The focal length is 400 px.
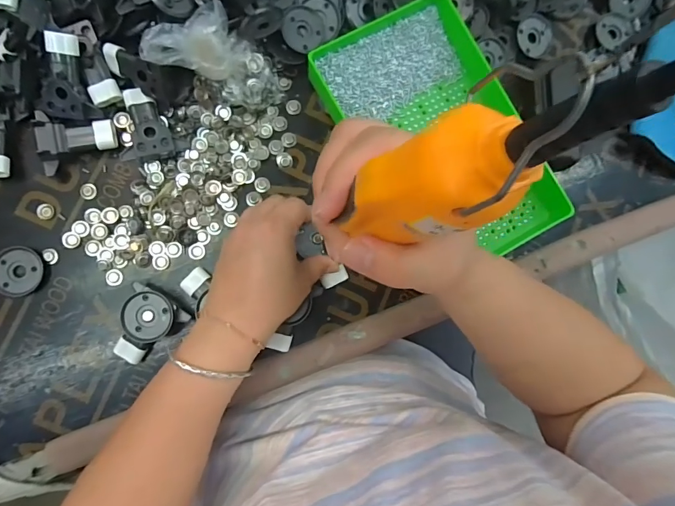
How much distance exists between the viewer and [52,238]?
0.345 metres

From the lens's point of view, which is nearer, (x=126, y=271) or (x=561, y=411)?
(x=561, y=411)

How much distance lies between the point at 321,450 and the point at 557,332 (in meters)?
0.184

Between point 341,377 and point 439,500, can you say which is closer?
point 439,500

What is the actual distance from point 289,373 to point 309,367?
1.9 cm

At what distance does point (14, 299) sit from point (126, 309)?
11.1cm

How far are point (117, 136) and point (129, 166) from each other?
0.094 feet

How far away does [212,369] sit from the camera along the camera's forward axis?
0.257 meters

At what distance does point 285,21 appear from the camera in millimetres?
369

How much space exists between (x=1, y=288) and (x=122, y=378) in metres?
0.133

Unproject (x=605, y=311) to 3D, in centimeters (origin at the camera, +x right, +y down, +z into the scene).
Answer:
(41.4, 9.2, 63.6)

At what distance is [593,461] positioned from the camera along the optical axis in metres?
0.253

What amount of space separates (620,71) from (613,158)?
0.096 meters

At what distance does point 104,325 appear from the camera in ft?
1.126

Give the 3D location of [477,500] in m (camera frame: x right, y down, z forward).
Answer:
(0.079, 0.141, 0.226)

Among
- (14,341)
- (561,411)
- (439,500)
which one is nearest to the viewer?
(439,500)

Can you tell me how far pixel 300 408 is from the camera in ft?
1.085

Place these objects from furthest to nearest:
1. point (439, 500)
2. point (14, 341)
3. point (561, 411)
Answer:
point (14, 341), point (561, 411), point (439, 500)

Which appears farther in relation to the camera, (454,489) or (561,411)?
(561,411)

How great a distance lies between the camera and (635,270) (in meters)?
0.711

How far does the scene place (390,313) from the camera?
373mm

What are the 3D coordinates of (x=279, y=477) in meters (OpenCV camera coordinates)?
(-0.042, 0.161, 0.276)

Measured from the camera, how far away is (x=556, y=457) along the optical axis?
0.879 ft
